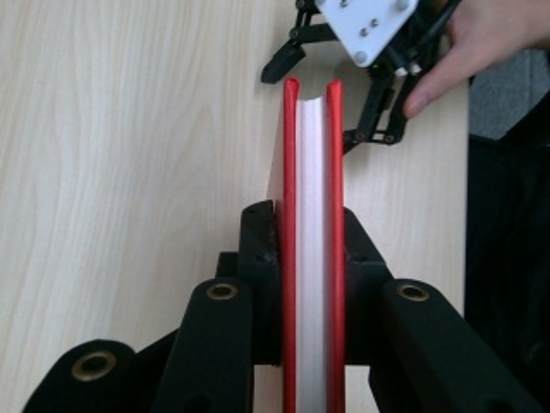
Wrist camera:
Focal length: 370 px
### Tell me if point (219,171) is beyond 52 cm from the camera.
no

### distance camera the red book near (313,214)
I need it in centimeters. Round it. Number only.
8

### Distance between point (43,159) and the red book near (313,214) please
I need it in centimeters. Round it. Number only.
32

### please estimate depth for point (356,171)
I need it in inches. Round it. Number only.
13

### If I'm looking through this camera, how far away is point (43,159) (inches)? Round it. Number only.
12

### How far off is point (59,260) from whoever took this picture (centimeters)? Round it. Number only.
30

